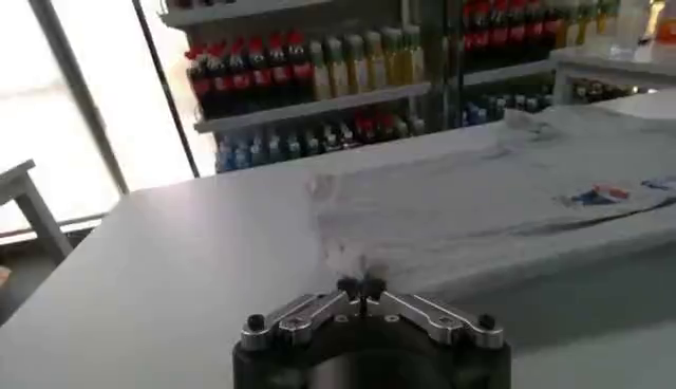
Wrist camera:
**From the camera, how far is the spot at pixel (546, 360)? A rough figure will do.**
22 centimetres

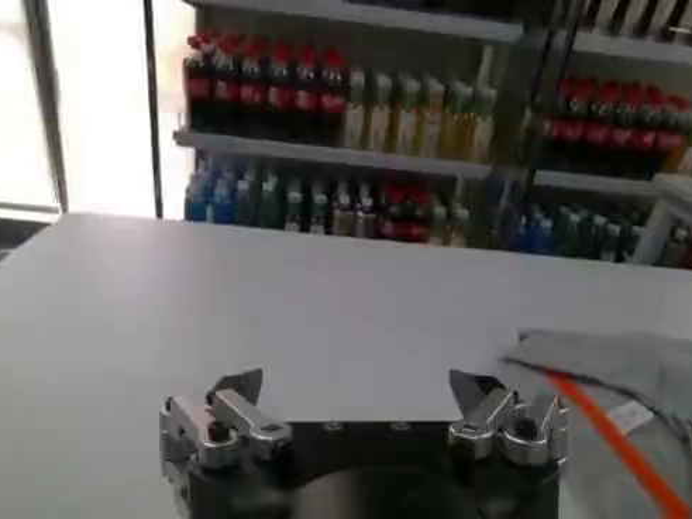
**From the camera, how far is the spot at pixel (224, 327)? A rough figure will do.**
40 centimetres

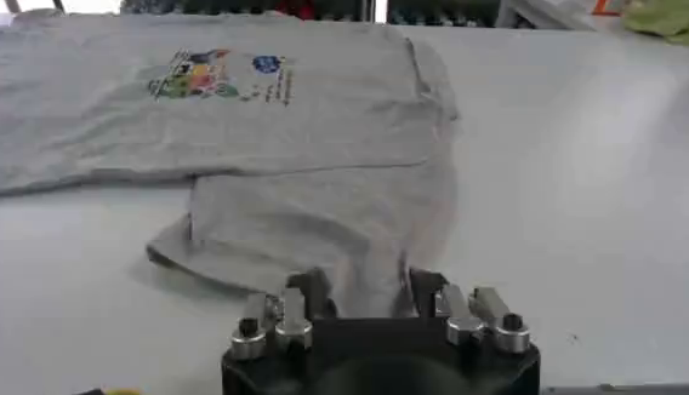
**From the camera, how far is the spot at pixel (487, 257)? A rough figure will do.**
25 centimetres

